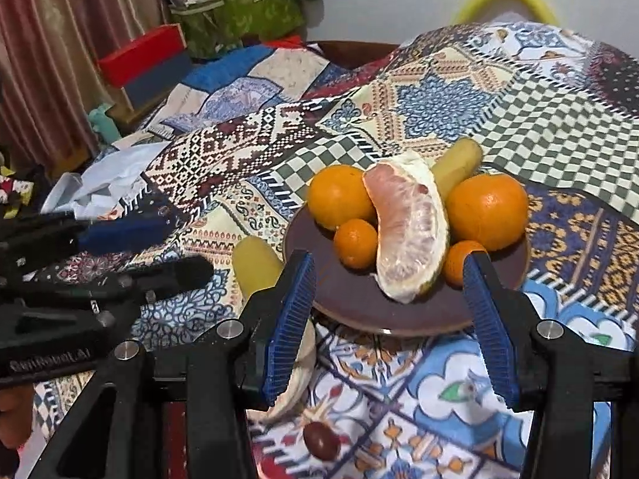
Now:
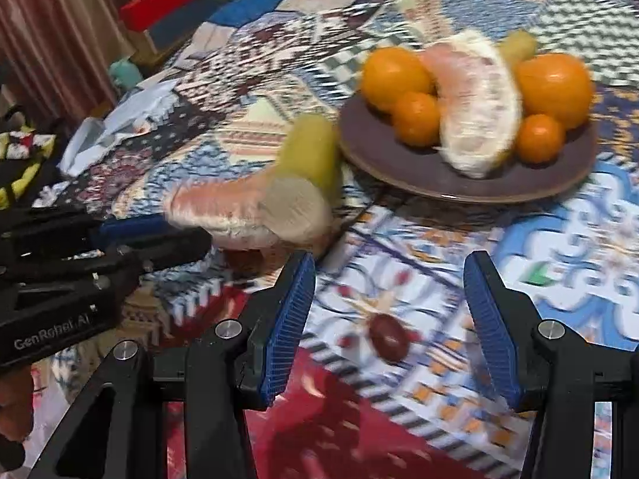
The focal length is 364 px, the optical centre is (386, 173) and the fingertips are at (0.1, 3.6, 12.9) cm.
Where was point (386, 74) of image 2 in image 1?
[330, 197]
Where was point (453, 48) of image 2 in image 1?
[393, 171]
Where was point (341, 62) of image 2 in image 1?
[294, 170]
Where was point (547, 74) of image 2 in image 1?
[480, 199]
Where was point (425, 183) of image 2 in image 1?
[357, 311]
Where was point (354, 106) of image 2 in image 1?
[302, 221]
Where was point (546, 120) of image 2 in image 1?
[475, 246]
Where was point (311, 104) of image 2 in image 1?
[265, 214]
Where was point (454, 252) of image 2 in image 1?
[381, 370]
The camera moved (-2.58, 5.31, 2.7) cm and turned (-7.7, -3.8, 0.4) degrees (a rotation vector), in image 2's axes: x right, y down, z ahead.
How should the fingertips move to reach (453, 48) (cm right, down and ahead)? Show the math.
Match in image 1: (393, 171)
Lens distortion: too large to triangulate
Estimated depth: about 25.5 cm
Right of the camera: about 5.0 cm
Down from the camera: about -9.2 cm
From the fingertips = (right, down, depth) - fingertips = (5.0, -9.2, 25.5) - (0.1, 3.6, 12.9) = (4.9, -12.8, 12.6) cm
Between the fingers? no
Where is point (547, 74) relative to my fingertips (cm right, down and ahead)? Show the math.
Match in image 1: (480, 199)
Lens distortion: too large to triangulate
Estimated depth: about 22.5 cm
Right of the camera: about 11.0 cm
Down from the camera: about -6.8 cm
From the fingertips = (right, down, depth) - fingertips = (11.0, -6.8, 22.5) - (0.1, 3.6, 12.9) = (10.9, -10.4, 9.6) cm
Between the fingers? no
